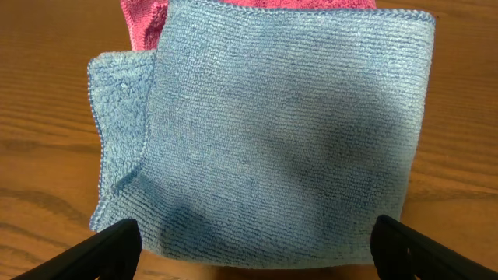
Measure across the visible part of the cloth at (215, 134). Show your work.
True span ≈ 16.6 cm
Opposite edges: (99, 134), (419, 134)
Apparent span = 419 - 99 = 320 px
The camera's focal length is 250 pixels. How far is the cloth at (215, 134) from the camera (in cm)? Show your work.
Depth = focal length · true span / apparent span = 250 · 16.6 / 320 = 13.0 cm
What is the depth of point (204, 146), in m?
0.13
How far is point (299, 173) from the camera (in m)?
0.13
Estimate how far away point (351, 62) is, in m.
0.11
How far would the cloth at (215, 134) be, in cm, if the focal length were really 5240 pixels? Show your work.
Depth = focal length · true span / apparent span = 5240 · 16.6 / 320 = 271.8 cm
